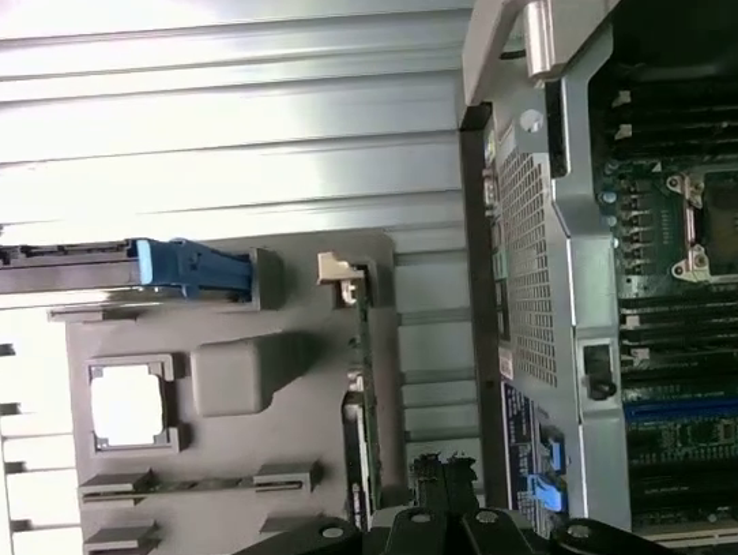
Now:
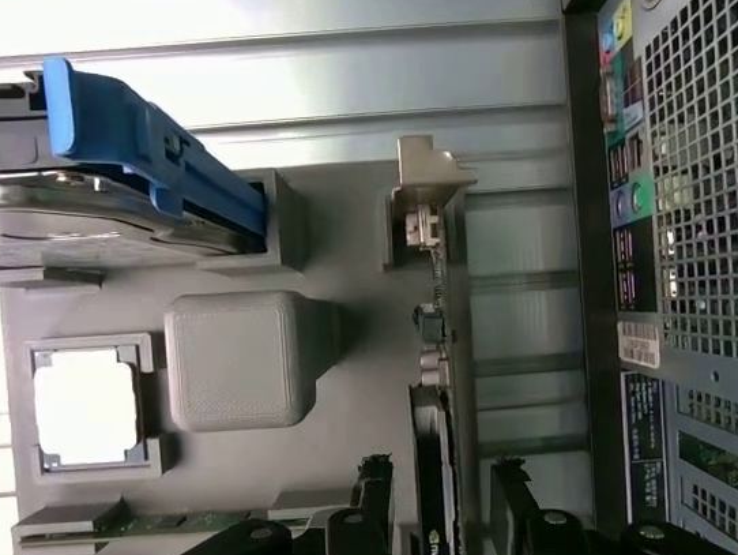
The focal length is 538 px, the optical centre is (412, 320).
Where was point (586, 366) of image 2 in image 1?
[476, 377]
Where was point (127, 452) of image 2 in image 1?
[155, 437]
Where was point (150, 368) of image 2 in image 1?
[171, 378]
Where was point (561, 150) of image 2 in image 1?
[461, 223]
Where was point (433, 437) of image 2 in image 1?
[355, 424]
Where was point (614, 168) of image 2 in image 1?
[493, 239]
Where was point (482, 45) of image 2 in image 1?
[406, 148]
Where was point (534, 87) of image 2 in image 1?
[445, 177]
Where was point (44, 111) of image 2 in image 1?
[134, 258]
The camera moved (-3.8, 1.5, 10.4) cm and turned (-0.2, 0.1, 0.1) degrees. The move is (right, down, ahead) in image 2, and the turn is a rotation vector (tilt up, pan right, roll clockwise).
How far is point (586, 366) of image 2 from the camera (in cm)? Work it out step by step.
In image 1: (476, 377)
Lens distortion: small
With the camera's turn undone = (476, 377) rotated by (0.2, -0.1, -0.1) degrees = (475, 375)
Parallax in x = 475 - 586 = -111 px
Pixels from centre = 475 - 412 = 63 px
Depth = (focal length × move right - pixels from centre × move ahead) / parallax = (538 × (-3.8) - 63 × 10.4) / (-111) = (-2044.4 - 655.2) / (-111) = -2699.6 / (-111) = 24.3 cm
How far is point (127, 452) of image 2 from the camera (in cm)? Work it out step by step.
In image 1: (155, 437)
Lens distortion: small
With the camera's turn undone = (155, 437) rotated by (0.2, -0.1, -0.1) degrees = (154, 436)
Parallax in x = 154 - 127 = 27 px
Pixels from centre = 154 - 412 = -258 px
Depth = (focal length × move right - pixels from centre × move ahead) / parallax = (538 × (-3.8) - (-258) × 10.4) / 27 = (-2044.4 - (-2683.2)) / 27 = 638.8 / 27 = 23.7 cm
